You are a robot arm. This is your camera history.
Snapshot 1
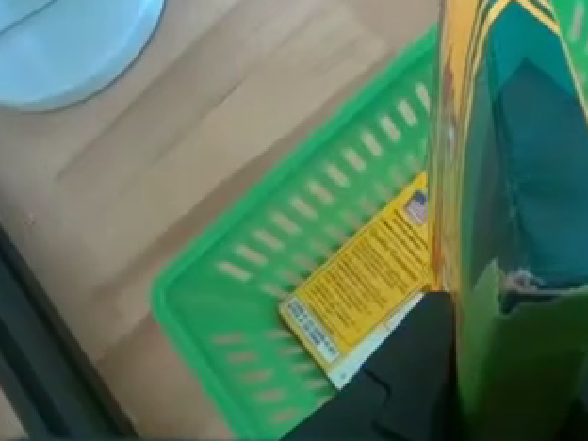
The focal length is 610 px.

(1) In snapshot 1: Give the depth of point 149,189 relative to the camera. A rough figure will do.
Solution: Point 149,189 sits 0.26 m from the camera.
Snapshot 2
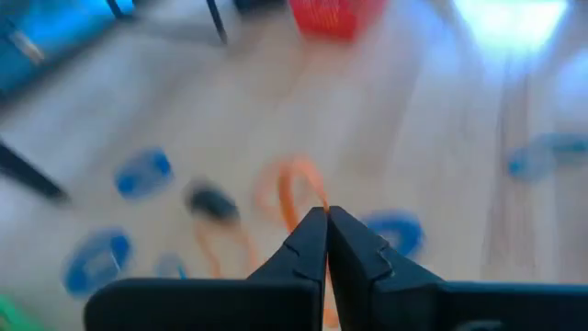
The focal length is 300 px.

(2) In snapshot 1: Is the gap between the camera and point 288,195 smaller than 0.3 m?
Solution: yes
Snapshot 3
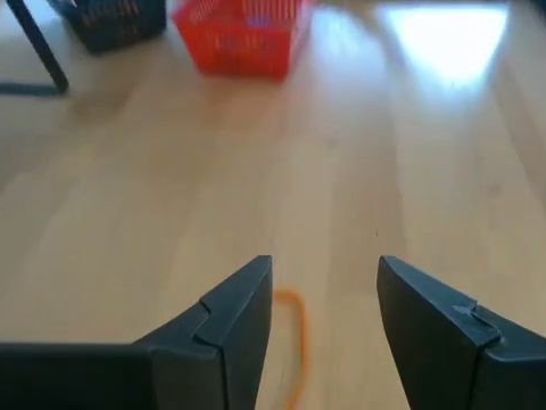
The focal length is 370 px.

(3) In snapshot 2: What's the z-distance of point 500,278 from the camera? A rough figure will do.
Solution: The z-distance from the camera to point 500,278 is 0.22 m.
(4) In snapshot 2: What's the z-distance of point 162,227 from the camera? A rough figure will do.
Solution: The camera is separated from point 162,227 by 0.28 m.
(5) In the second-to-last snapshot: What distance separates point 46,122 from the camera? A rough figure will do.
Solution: The camera sees point 46,122 at a depth of 0.40 m.
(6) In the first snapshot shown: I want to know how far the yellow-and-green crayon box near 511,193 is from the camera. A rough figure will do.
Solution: Seen from the camera, the yellow-and-green crayon box near 511,193 lies at a depth of 0.05 m.
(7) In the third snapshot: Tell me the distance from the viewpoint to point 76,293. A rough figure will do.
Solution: The estimated depth of point 76,293 from the camera is 0.21 m.
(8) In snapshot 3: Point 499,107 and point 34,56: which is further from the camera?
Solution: Of point 499,107 and point 34,56, the more distant from the viewpoint is point 34,56.
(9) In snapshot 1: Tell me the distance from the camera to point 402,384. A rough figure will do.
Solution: Relative to the camera, point 402,384 sits at a depth of 0.07 m.
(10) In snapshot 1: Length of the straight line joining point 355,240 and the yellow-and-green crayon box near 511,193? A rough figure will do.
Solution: The distance from point 355,240 to the yellow-and-green crayon box near 511,193 is 0.14 m.
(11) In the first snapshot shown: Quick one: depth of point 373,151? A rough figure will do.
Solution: As far as I can tell, point 373,151 is 0.18 m from the camera.
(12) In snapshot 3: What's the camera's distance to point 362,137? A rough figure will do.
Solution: Point 362,137 sits 0.29 m from the camera.
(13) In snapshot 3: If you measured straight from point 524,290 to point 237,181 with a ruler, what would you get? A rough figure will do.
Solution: Point 524,290 and point 237,181 are 0.19 m apart.
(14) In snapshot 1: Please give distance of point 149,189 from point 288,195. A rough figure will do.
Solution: Point 149,189 and point 288,195 are 0.10 m apart.
